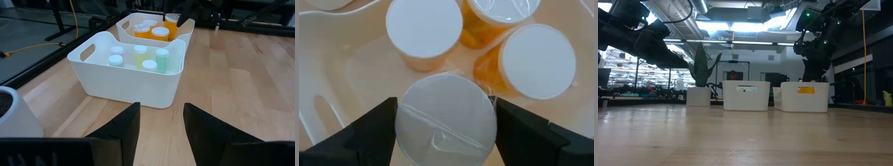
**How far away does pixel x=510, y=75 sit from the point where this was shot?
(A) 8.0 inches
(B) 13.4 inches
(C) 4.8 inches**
C

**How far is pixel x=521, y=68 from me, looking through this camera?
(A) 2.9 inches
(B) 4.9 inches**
B

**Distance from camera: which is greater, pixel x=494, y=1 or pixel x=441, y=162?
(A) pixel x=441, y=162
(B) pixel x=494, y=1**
B

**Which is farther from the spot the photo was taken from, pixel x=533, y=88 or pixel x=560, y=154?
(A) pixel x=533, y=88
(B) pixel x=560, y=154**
A

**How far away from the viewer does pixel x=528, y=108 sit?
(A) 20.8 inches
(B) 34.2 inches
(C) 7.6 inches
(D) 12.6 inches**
C

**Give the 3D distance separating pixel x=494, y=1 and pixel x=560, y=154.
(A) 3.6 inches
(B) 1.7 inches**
A

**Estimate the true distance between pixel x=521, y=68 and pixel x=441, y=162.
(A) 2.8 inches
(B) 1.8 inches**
A

